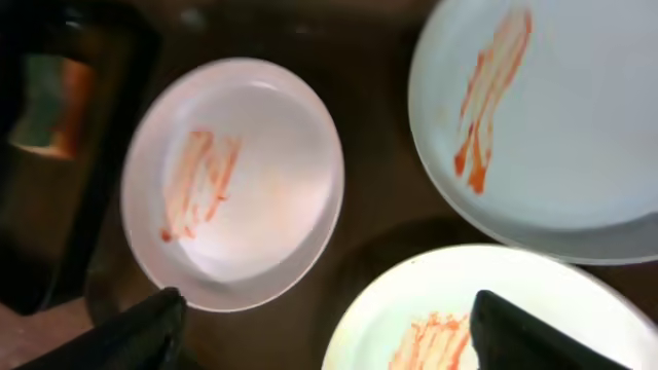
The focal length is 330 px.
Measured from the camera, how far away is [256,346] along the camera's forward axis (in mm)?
244

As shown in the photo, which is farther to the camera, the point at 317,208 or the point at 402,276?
the point at 317,208

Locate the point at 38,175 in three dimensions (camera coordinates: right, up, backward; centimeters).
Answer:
(-29.3, 0.9, -33.6)

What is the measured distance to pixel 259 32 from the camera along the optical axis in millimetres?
283

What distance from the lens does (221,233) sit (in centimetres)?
26.6

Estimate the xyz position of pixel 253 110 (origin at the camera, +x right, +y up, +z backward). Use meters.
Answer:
(-0.059, 0.059, -0.271)

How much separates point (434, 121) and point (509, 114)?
4.6 centimetres

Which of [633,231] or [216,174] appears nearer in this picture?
[633,231]

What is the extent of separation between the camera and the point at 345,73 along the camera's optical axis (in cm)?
25.5

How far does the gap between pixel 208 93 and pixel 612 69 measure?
278mm

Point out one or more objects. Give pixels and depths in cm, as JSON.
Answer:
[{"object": "tray", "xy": [380, 236], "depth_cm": 23.0}]

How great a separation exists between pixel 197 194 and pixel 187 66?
11.9cm

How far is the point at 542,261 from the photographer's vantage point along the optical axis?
181 mm

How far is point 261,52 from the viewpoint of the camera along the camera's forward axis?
280 mm

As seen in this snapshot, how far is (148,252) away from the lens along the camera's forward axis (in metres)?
0.27

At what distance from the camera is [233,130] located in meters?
0.28

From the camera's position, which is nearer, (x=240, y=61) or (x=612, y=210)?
(x=612, y=210)
